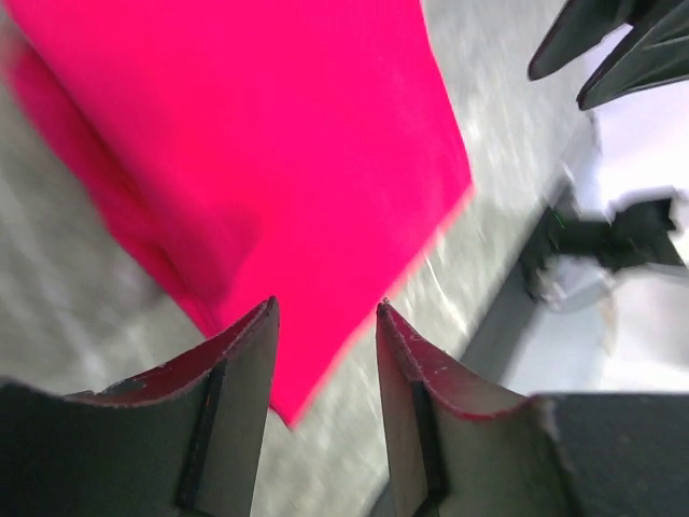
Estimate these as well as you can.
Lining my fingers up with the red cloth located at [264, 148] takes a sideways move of 3.1 cm left.
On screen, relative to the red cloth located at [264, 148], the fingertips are lower.
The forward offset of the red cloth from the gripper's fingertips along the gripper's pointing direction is 8.2 cm.
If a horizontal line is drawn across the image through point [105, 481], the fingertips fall above it.
